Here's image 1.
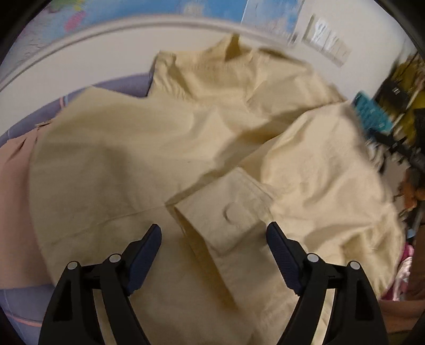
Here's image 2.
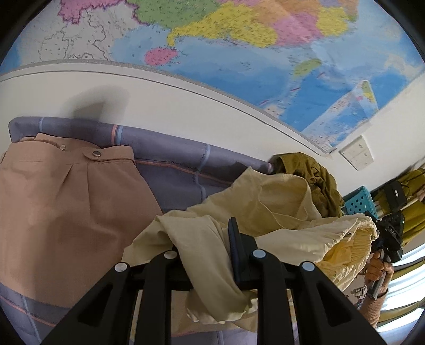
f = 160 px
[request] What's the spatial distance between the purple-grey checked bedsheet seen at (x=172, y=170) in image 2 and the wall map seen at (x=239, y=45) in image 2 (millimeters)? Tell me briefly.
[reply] roughly 226 mm
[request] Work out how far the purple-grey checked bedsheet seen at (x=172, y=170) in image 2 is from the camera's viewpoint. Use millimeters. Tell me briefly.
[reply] 288 mm, roughly.
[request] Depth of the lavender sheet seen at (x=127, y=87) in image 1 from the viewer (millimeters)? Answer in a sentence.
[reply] The lavender sheet seen at (x=127, y=87) in image 1 sits about 223 mm away.
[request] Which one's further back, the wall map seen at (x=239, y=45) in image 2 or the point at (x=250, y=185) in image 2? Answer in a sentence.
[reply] The point at (x=250, y=185) in image 2 is the more distant one.
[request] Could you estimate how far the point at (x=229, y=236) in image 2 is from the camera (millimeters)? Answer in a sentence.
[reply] I'd say 98 mm.
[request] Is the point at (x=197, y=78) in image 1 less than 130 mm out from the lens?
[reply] No
